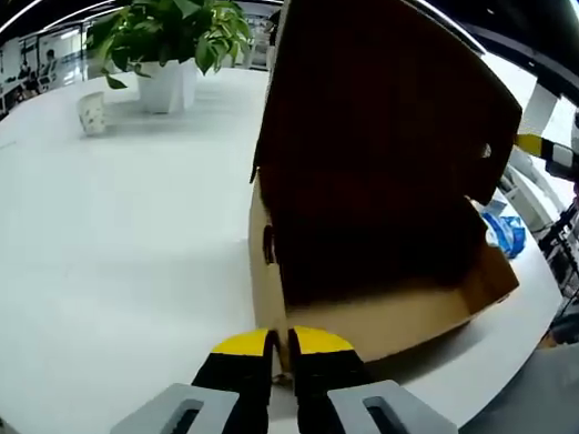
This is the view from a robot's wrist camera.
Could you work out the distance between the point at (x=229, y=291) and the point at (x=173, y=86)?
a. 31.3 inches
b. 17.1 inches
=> b. 17.1 inches
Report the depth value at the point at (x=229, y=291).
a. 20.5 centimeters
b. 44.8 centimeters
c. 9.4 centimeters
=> a. 20.5 centimeters
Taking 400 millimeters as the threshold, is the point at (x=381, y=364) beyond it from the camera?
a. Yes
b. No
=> b. No
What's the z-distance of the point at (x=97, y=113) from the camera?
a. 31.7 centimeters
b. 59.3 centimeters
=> a. 31.7 centimeters
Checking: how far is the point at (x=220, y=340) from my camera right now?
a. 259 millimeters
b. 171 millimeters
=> b. 171 millimeters
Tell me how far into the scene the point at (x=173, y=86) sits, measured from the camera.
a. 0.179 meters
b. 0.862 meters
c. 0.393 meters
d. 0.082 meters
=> c. 0.393 meters
